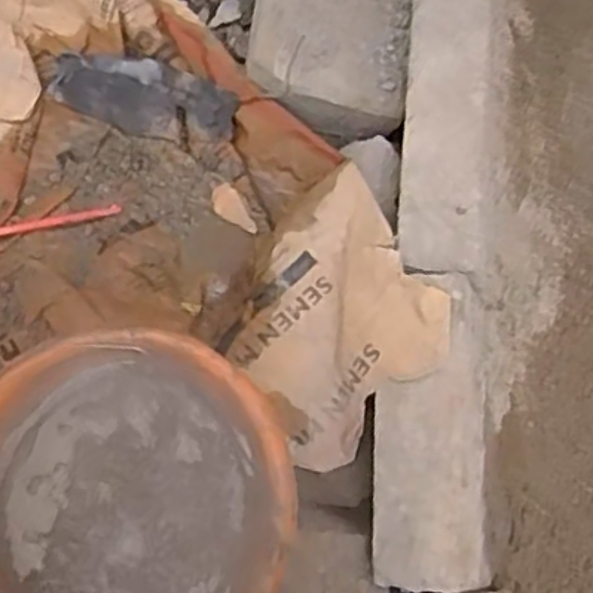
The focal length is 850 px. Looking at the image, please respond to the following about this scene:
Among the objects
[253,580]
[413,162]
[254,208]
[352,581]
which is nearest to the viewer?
[253,580]

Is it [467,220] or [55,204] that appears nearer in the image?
[467,220]

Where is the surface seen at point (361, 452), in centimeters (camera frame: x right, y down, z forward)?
(5.6, 13.4, 73.8)

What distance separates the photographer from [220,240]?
0.867 meters

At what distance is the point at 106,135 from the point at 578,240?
0.549 metres

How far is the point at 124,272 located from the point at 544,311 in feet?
1.497

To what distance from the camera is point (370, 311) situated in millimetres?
742

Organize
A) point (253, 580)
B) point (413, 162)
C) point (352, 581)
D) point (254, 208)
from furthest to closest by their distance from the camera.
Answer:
point (254, 208)
point (413, 162)
point (352, 581)
point (253, 580)

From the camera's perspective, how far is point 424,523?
67.6 centimetres

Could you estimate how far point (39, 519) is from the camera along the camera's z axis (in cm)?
66.2

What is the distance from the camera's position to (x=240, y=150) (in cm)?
88.4

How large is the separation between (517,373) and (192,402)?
14.38 inches

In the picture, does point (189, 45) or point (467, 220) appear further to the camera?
point (189, 45)

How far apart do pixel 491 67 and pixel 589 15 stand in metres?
0.333

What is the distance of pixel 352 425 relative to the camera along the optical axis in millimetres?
763

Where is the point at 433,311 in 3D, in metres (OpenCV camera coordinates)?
(0.112, 0.012, 0.703)

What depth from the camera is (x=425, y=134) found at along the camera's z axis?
31.52 inches

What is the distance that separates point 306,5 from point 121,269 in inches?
13.40

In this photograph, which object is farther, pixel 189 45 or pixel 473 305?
pixel 189 45

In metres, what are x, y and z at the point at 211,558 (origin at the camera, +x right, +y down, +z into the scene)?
(-0.065, 0.199, 0.652)

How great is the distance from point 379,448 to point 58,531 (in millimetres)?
264

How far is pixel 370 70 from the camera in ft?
2.918

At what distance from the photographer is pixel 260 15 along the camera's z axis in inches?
35.39
